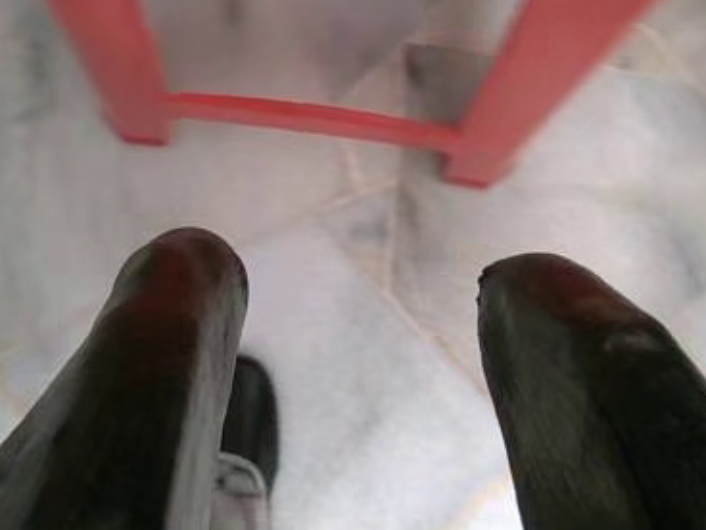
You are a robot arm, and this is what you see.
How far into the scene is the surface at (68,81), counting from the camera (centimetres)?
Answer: Roughly 62.6 centimetres.
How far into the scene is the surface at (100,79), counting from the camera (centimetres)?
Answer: Roughly 46.4 centimetres.
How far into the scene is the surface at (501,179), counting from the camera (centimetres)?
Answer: Roughly 65.9 centimetres.
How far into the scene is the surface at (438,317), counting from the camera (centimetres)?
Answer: Roughly 64.7 centimetres.
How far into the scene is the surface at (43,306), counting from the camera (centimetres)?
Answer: Roughly 62.5 centimetres.
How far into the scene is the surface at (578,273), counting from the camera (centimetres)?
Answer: Roughly 9.3 centimetres.
